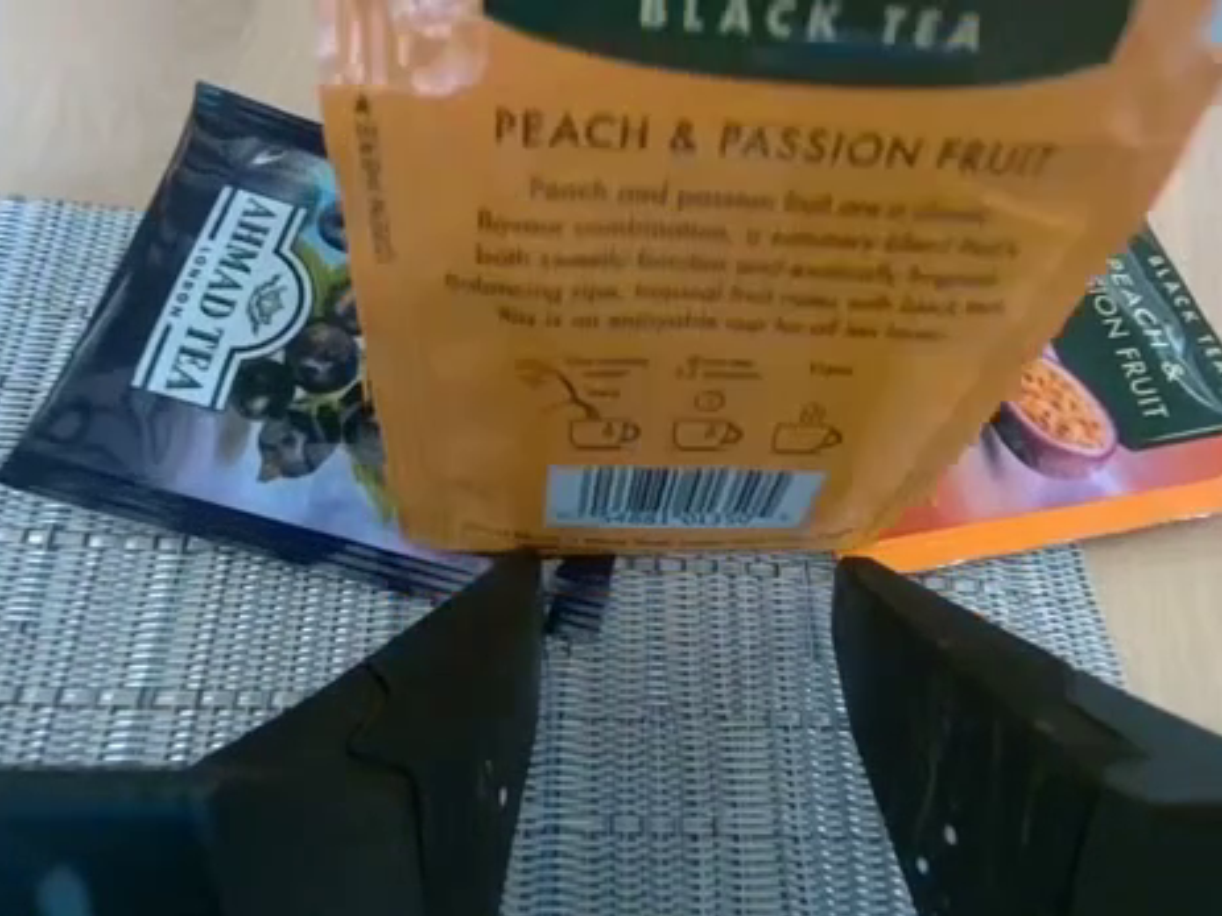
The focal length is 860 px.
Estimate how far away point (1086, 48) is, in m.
0.054
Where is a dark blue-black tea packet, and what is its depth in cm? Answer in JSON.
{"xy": [244, 357], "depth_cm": 11.4}
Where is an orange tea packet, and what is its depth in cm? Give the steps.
Location: (769, 252)
Opposite edges: (354, 275), (1091, 275)
Apparent size = 1091 - 354 = 737 px
Physical size ≈ 5.9 cm
Depth = focal length * physical size / apparent size = 860 * 5.9 / 737 = 6.9 cm
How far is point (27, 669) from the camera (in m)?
0.096
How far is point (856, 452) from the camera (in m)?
0.088
